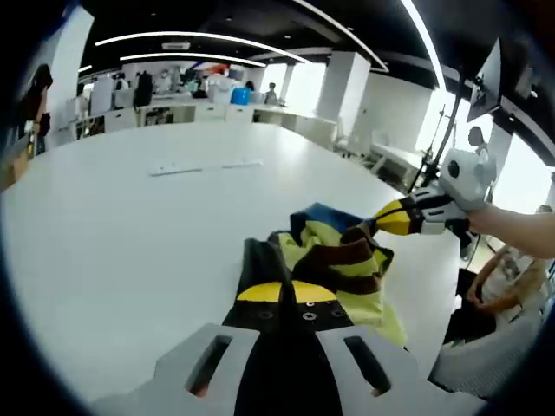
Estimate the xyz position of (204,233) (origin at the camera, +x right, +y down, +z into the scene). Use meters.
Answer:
(-0.117, 0.042, 0.245)

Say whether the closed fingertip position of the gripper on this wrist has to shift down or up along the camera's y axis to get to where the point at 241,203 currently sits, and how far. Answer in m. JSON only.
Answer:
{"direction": "up", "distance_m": 0.053}

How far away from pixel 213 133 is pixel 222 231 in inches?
23.06

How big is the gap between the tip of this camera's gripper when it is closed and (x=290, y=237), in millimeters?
128

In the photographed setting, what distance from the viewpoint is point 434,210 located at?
7.13 inches

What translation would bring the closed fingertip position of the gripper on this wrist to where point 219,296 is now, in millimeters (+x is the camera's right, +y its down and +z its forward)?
(-67, 47, 45)

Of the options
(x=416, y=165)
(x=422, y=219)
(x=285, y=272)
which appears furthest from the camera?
(x=416, y=165)

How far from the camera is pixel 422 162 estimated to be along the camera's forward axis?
134.9 cm

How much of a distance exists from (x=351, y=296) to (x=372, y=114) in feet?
16.266

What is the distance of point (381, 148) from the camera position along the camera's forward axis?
6.275 feet

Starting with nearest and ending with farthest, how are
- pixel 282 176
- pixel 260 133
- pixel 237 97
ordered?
1. pixel 282 176
2. pixel 260 133
3. pixel 237 97

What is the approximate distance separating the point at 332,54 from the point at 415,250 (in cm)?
482.4

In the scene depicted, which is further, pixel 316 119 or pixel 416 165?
pixel 316 119

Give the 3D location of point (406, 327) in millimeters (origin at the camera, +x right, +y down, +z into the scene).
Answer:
(161, 164, 165)

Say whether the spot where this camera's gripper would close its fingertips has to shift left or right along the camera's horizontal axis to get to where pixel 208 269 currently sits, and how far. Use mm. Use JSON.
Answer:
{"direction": "left", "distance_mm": 89}

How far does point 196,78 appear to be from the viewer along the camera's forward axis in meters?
4.076

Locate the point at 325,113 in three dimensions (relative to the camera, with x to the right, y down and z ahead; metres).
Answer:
(0.946, -2.175, 3.927)

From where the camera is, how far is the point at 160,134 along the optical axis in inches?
22.62

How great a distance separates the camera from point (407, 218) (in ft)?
0.617

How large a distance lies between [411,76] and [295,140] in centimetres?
460.8

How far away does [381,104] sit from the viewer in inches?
144.48

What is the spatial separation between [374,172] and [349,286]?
2.186 m

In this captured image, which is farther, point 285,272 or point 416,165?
point 416,165

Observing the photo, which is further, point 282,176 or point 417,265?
point 282,176

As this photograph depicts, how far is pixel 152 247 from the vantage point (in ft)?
0.649

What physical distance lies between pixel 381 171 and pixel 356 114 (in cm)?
260.1

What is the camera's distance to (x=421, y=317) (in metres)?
0.177
